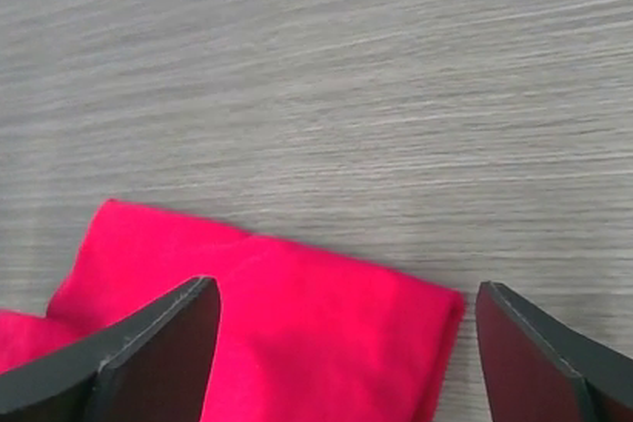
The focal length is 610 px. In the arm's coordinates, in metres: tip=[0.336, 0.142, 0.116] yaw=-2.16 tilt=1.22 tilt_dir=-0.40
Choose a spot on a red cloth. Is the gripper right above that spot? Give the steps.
Red cloth: at (333, 345)
Going straight down, the gripper lands at: (461, 335)
Error right in the picture ≈ -0.047 m
Error up in the picture ≈ -0.004 m
Picture right, in the arm's axes = (cos(yaw), sin(yaw)) = (cos(-2.16), sin(-2.16)) = (-0.556, -0.831)
Picture up, in the arm's axes = (-sin(yaw), cos(yaw)) = (0.831, -0.556)
Move = error right * picture right + error up * picture up = -0.047 * (-0.556, -0.831) + (-0.004) * (0.831, -0.556) = (0.023, 0.041) m
Target = tip + move = (0.336, 0.142) + (0.023, 0.041) = (0.359, 0.183) m
Length of the move = sqrt(0.023^2 + 0.041^2) = 0.047 m
Lined up (within 0.02 m)? 0.047 >= 0.02, so no
